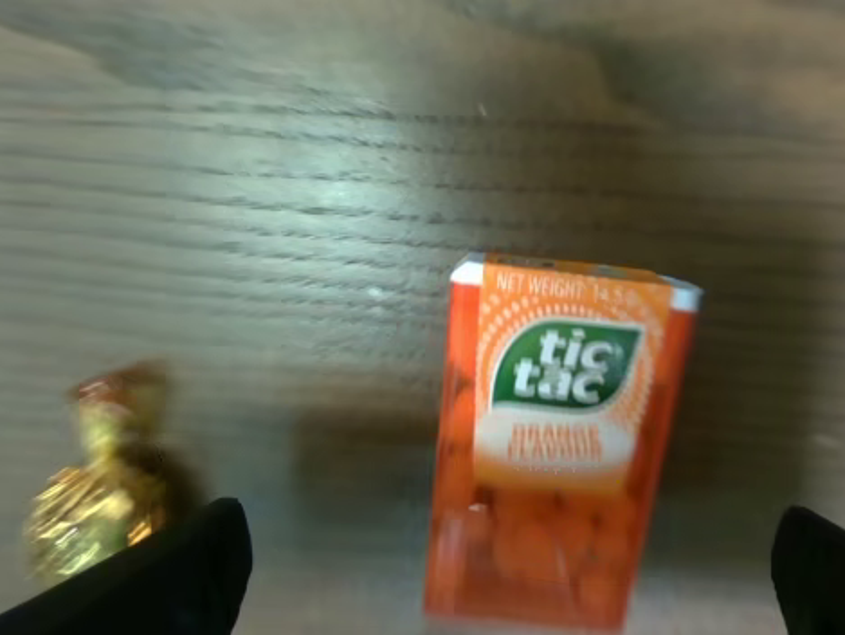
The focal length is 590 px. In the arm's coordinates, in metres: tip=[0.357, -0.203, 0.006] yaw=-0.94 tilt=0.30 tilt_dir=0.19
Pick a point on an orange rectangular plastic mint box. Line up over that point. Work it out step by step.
Orange rectangular plastic mint box: at (557, 442)
Where the gripper would land: (499, 537)
Gap right in the image ~ 0.009 m
Gap up in the image ~ 0.017 m
Image right, in the arm's axes = (cos(yaw), sin(yaw)) = (cos(-0.94), sin(-0.94)) = (0.590, -0.808)
Image up, in the arm's axes = (-sin(yaw), cos(yaw)) = (0.808, 0.590)
Move = gap right * image right + gap up * image up = 0.009 * (0.590, -0.808) + 0.017 * (0.808, 0.590) = (0.019, 0.003) m
New position = tip + move = (0.357, -0.203) + (0.019, 0.003) = (0.376, -0.200) m
Length of the move = sqrt(0.019**2 + 0.003**2) = 0.019 m
Lined up already (within 0.02 m)? 0.019 < 0.02, so yes
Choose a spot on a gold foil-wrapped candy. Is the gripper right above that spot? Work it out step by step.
Gold foil-wrapped candy: at (107, 477)
Where the gripper would land: (499, 537)
Gap right in the image ~ -0.068 m
Gap up in the image ~ 0.009 m
Image right, in the arm's axes = (cos(yaw), sin(yaw)) = (cos(-0.94), sin(-0.94)) = (0.590, -0.808)
Image up, in the arm's axes = (-sin(yaw), cos(yaw)) = (0.808, 0.590)
Move = gap right * image right + gap up * image up = -0.068 * (0.590, -0.808) + 0.009 * (0.808, 0.590) = (-0.033, 0.060) m
New position = tip + move = (0.357, -0.203) + (-0.033, 0.060) = (0.324, -0.143) m
Length of the move = sqrt((-0.033)**2 + 0.060**2) = 0.068 m
Lined up (within 0.02 m)? 0.068 >= 0.02, so no
